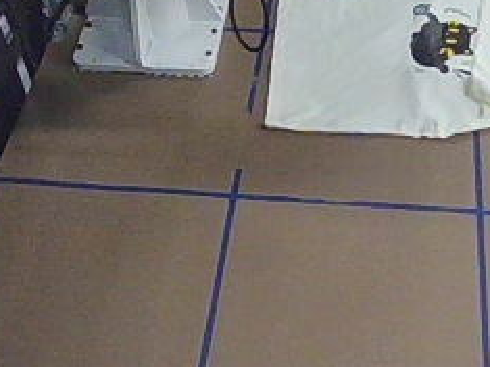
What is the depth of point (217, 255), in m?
1.188
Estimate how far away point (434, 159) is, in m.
1.299
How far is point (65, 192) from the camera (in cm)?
125.8
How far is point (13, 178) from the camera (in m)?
1.266
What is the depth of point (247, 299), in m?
1.144
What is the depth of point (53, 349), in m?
1.095
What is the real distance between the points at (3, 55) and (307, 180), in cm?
60.5
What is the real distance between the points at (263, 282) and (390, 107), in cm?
41.2
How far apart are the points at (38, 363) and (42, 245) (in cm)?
20.1
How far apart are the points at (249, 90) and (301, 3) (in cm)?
25.1
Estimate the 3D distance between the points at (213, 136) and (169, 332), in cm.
37.6
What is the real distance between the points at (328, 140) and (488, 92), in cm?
29.9
